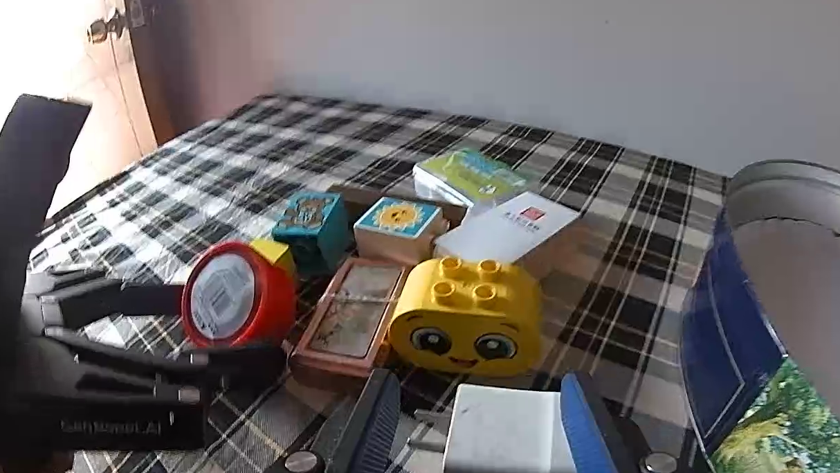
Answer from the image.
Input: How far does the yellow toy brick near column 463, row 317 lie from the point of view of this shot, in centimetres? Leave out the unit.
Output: 15.9
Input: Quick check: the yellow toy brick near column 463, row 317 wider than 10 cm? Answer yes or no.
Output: no
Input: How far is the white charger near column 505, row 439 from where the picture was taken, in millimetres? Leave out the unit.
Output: 134
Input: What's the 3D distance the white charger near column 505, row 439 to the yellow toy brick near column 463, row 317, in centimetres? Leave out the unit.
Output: 4.8
